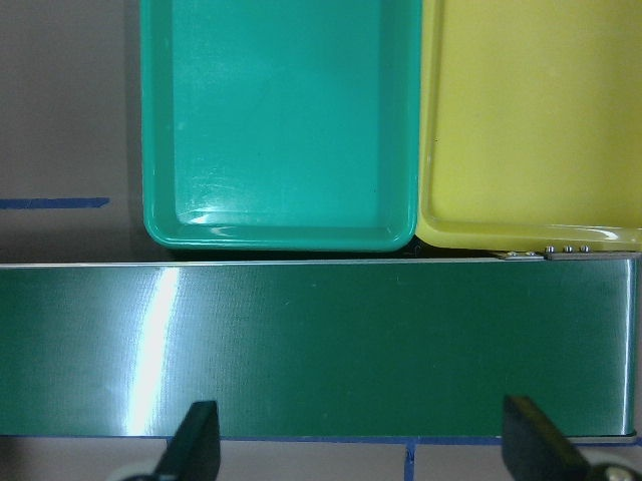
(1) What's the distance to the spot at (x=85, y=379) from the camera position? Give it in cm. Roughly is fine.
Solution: 40 centimetres from the camera.
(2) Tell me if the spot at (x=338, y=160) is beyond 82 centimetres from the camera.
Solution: no
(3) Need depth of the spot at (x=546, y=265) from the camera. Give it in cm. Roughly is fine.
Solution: It's about 38 centimetres away.
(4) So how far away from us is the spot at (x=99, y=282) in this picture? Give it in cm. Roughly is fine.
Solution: 40 centimetres or so.
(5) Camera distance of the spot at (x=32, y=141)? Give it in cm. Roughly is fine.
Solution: Depth: 46 centimetres.
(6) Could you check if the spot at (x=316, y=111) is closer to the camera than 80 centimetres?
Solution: yes
